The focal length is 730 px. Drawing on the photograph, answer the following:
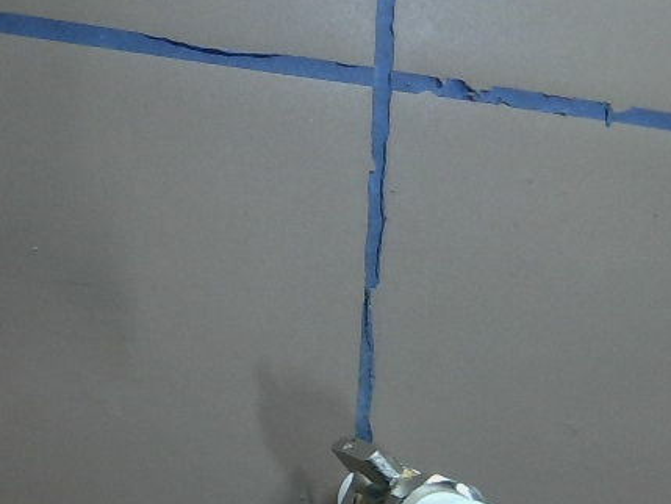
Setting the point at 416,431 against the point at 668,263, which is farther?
the point at 668,263

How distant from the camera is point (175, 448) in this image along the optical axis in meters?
0.32

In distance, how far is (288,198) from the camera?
34.7 centimetres

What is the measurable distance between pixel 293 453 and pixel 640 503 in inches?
7.13

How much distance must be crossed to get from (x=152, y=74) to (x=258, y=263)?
3.97 inches

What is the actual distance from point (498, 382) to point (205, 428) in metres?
0.14

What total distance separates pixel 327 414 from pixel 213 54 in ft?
0.58

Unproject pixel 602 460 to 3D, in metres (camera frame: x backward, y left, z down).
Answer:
(-0.370, -0.133, 0.105)

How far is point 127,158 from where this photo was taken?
329mm

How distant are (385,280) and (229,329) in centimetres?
7.9

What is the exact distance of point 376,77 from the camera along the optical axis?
36.8 cm

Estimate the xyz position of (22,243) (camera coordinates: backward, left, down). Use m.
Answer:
(-0.310, 0.137, -0.004)

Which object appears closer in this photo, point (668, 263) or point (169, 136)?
point (169, 136)

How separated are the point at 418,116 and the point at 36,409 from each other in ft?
0.75

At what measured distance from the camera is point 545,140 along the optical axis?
38.9cm

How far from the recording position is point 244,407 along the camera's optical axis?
0.33m

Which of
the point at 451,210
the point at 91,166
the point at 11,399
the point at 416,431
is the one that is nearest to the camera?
the point at 11,399

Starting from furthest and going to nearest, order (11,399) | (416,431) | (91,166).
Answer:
(416,431), (91,166), (11,399)

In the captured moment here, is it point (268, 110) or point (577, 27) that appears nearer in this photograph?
point (268, 110)

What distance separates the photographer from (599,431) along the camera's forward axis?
372mm

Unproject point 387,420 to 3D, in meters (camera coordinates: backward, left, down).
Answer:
(-0.343, -0.024, 0.080)

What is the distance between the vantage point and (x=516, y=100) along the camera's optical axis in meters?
0.39

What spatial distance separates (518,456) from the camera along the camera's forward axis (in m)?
0.36
